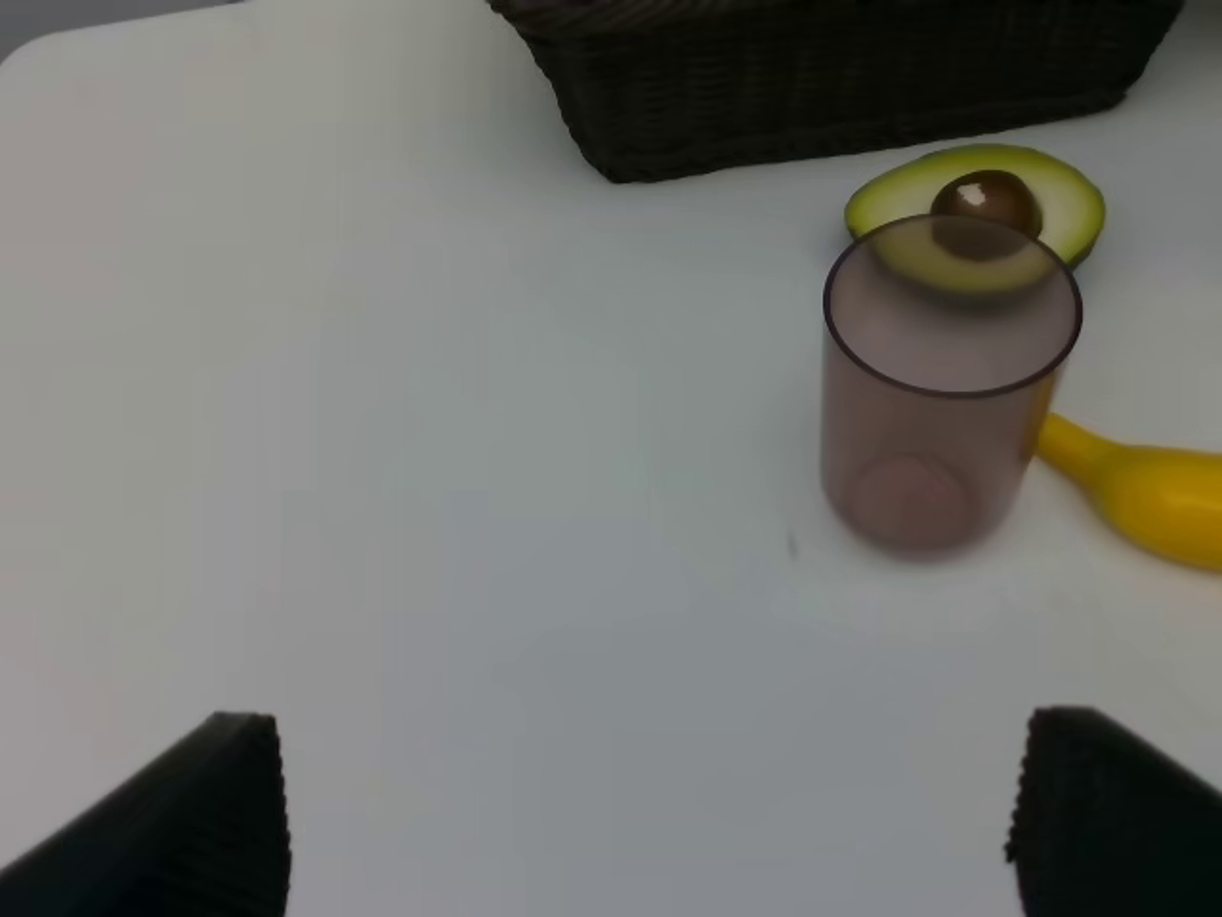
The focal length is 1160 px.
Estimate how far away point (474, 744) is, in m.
0.344
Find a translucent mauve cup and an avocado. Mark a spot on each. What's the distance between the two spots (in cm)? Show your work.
Translucent mauve cup: pixel (948, 348), depth: about 34.4 cm
Avocado: pixel (1020, 190), depth: about 41.3 cm
Difference across the image: about 7.7 cm
Depth difference = 41.3 - 34.4 = 6.9 cm
Straight-line distance = sqrt(difference across the image^2 + depth difference^2) = sqrt(7.7^2 + 6.9^2) = 10.3 cm
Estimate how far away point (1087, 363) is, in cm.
41.4
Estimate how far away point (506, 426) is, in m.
0.412
